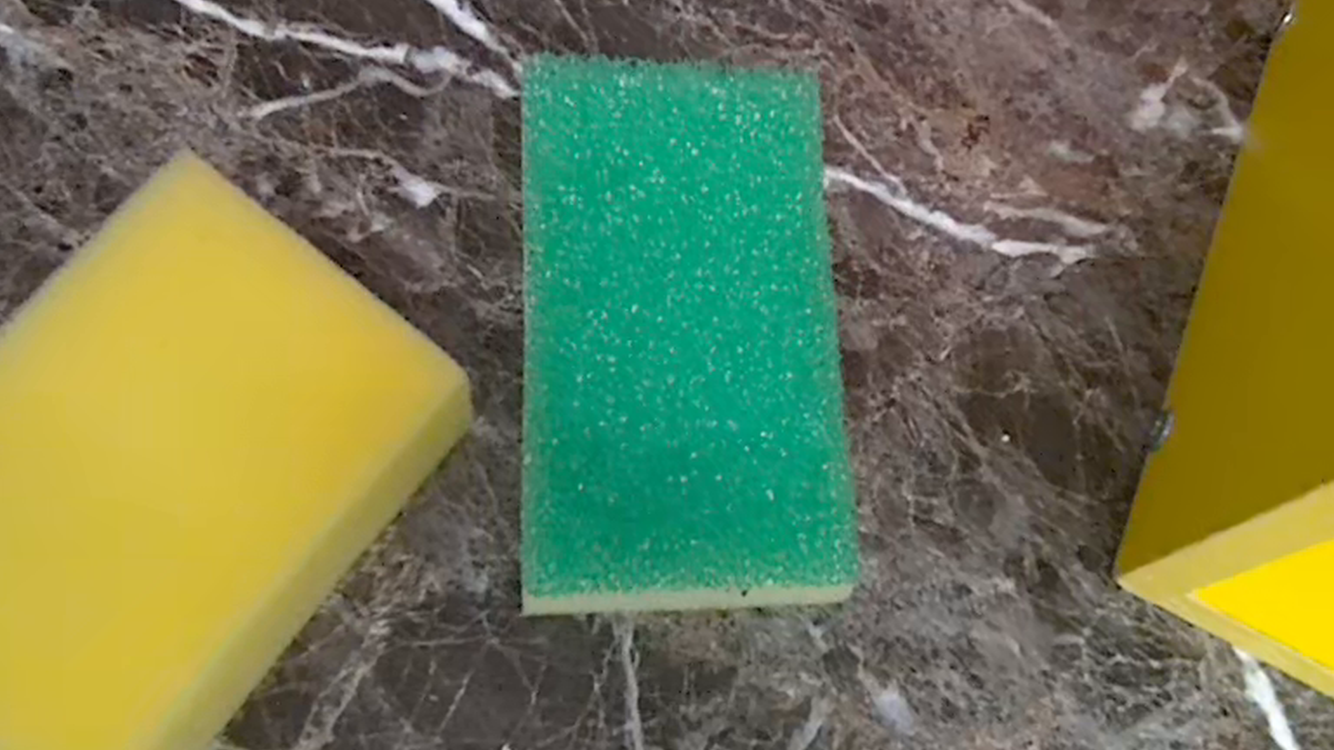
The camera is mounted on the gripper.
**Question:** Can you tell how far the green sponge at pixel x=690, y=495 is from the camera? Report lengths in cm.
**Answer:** approximately 23.9 cm

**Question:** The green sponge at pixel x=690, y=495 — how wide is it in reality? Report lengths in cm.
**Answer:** approximately 6.6 cm

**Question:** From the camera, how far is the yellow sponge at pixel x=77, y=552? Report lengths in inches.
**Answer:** approximately 8.0 in

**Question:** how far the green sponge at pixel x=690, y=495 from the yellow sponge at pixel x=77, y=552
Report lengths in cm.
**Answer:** approximately 11.1 cm

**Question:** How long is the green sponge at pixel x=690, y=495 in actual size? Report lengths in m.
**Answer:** approximately 0.115 m

